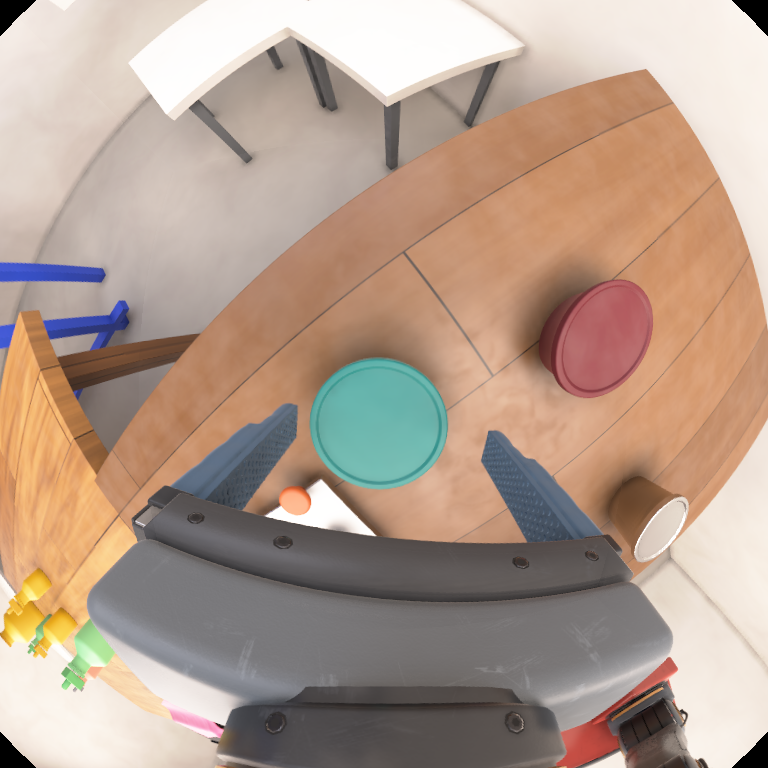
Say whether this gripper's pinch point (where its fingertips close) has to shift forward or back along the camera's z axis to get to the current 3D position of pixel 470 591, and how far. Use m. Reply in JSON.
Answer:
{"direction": "back", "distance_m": 0.150}

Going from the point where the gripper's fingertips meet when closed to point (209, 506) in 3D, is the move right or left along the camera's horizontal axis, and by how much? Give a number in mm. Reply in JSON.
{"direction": "left", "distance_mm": 52}

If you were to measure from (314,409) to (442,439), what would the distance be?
0.098 m

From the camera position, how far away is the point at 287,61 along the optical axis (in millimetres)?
766

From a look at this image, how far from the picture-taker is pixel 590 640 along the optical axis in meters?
0.037

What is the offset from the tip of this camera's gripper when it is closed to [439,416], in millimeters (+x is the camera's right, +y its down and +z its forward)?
(35, -10, 21)

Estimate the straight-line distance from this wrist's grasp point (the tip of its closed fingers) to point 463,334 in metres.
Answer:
0.123

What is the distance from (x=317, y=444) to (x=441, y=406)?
98 millimetres

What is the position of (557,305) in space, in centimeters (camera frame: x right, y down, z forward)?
(16.8, -7.6, 26.4)

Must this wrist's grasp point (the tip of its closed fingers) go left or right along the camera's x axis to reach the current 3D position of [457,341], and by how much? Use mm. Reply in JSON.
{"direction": "right", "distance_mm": 61}

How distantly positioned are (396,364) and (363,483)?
98mm

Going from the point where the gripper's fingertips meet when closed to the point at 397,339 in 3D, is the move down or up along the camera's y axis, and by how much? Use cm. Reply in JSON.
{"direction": "up", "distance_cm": 7.3}

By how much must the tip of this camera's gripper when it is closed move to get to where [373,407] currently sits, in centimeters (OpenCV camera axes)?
(-1.3, -1.7, 2.2)

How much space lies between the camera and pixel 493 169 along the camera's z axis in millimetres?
237

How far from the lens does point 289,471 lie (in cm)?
30.5

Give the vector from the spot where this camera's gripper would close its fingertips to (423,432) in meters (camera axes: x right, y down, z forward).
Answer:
(0.024, 0.002, 0.025)

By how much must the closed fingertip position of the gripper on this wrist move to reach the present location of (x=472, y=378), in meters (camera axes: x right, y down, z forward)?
(0.076, -0.039, 0.075)

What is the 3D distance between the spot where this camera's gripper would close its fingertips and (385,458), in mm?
38

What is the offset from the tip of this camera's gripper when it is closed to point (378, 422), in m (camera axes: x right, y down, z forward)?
(-0.010, -0.006, 0.024)

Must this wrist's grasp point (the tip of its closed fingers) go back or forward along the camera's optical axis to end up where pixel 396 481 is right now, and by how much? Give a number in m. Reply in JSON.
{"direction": "forward", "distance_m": 0.033}
